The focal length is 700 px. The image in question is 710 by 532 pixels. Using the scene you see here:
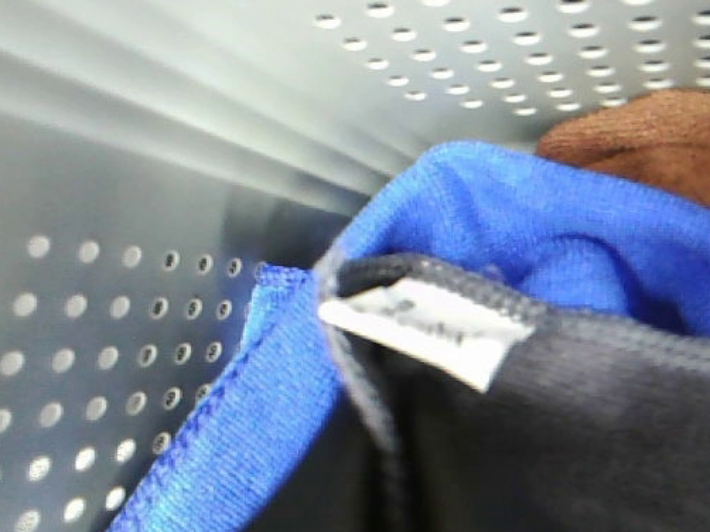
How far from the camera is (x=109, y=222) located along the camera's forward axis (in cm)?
13.6

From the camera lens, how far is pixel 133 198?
140 millimetres

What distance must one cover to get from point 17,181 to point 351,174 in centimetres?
9.5

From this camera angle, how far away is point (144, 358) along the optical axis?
0.153 m

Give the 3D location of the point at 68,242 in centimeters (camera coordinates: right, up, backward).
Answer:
(-5.2, 0.4, -12.9)

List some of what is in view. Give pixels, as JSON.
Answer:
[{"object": "blue cloth", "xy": [573, 239]}, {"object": "towel", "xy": [617, 478]}]

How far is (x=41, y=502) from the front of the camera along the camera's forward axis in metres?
0.134

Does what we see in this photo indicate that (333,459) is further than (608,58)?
No

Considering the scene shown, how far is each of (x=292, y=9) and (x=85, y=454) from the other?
94 mm

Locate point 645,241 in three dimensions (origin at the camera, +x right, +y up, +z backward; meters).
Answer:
(0.050, 0.004, -0.119)

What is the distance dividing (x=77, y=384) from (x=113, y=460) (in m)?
0.021

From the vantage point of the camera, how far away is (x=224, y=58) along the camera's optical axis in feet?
0.439

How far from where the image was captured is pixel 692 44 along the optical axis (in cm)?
12.6

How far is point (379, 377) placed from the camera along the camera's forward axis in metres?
0.111

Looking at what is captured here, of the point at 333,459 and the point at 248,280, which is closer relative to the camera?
the point at 333,459

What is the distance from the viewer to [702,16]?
117mm

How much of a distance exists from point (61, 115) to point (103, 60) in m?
0.012

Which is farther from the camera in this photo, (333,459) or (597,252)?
(597,252)
